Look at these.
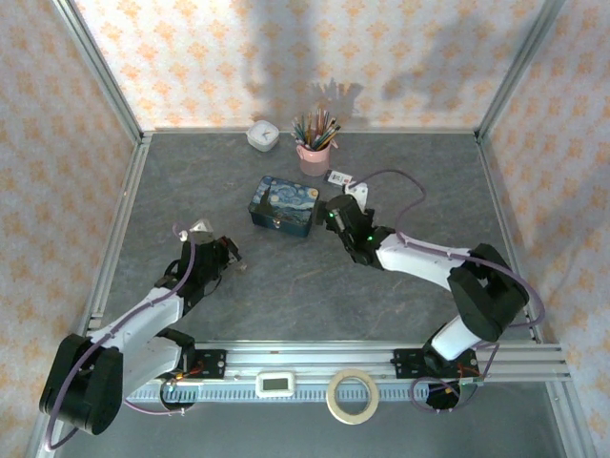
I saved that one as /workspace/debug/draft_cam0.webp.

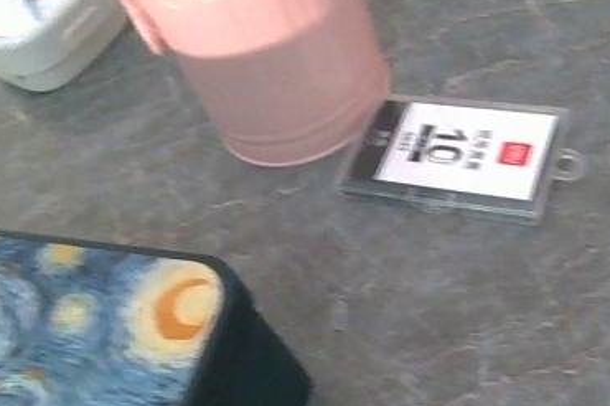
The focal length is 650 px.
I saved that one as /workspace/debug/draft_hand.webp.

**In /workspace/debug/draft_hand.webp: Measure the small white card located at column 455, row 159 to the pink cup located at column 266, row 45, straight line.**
88mm.

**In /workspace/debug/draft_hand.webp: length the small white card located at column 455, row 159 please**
87mm.

